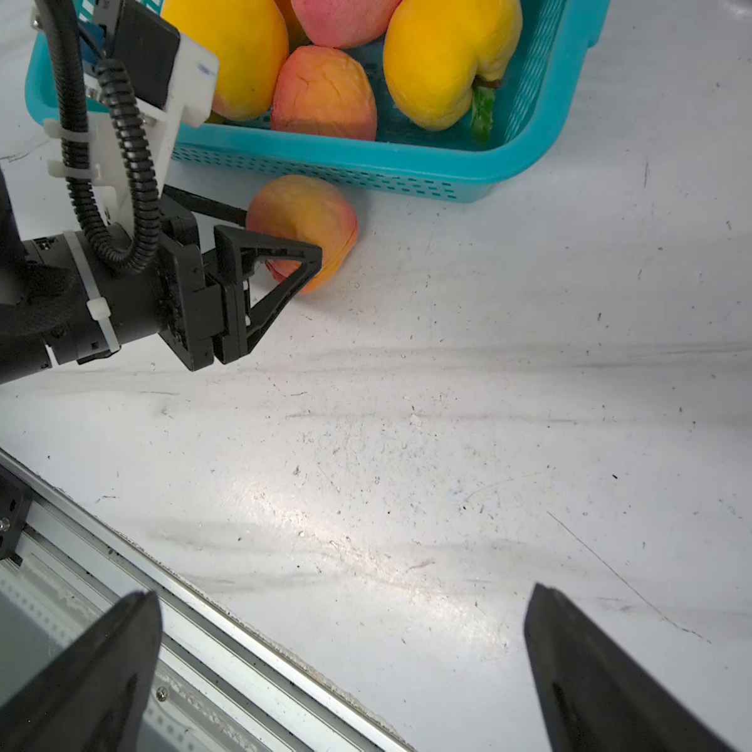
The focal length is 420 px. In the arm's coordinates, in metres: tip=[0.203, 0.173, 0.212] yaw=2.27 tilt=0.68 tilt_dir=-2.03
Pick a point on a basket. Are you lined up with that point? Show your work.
Basket: pixel (405, 166)
Spot straight below the gripper: (434, 504)
Offset right in the picture ≈ 0.000 m
Offset up in the picture ≈ 0.159 m
Picture right, in the arm's axes = (cos(yaw), sin(yaw)) = (cos(2.27), sin(2.27)) = (-0.644, 0.765)
Picture up, in the arm's axes = (-sin(yaw), cos(yaw)) = (-0.765, -0.644)
Move = offset right × picture right + offset up × picture up = 0.000 × (-0.644, 0.765) + 0.159 × (-0.765, -0.644) = (-0.122, -0.102) m
New position = tip + move = (0.203, 0.173) + (-0.122, -0.102) = (0.081, 0.071) m
Distance to move = √((-0.122)² + (-0.102)²) = 0.159 m
Lined up (within 0.02 m)? 0.159 ≥ 0.02, so no
